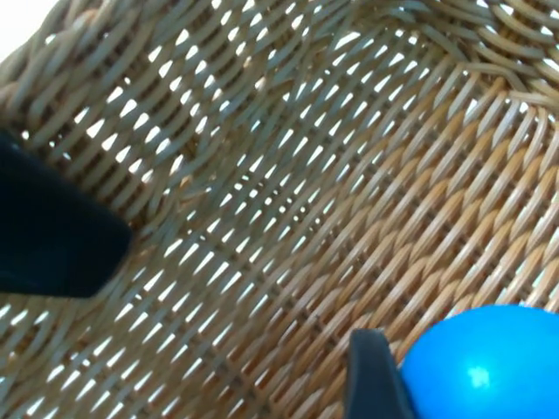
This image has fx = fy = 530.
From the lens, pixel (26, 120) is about 13.3 cm away.
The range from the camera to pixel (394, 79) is 18.5 cm.
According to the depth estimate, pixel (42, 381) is 16.0 cm from the camera.
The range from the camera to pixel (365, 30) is 18.4 cm.
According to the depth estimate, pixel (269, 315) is 16.6 cm from the camera.
